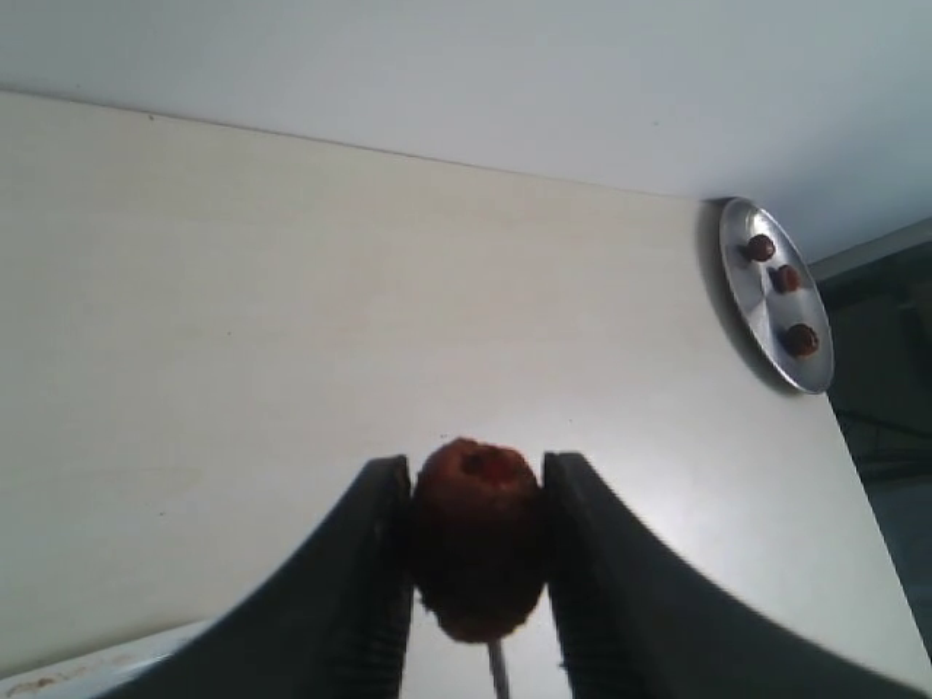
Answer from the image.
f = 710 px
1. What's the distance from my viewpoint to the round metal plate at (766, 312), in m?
0.701 metres
